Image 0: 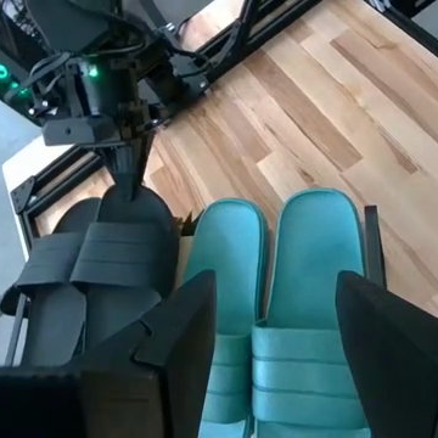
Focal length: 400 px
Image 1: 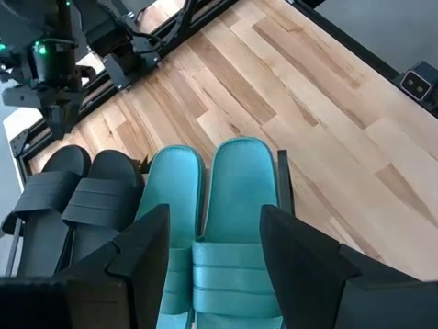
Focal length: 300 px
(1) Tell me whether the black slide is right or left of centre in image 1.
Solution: left
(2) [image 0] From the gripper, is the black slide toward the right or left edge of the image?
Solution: left
